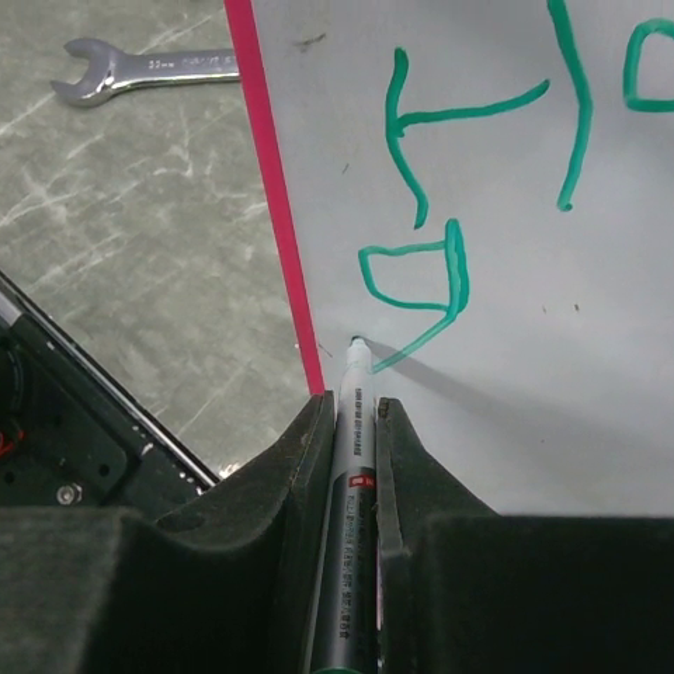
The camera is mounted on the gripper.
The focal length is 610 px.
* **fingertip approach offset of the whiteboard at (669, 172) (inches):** 1.4
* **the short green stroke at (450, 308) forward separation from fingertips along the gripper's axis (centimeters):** 4.1
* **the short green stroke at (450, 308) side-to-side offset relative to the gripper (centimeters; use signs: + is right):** 2.6
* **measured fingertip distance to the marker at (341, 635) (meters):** 0.069
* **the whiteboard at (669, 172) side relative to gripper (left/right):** right
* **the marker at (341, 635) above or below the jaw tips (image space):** below
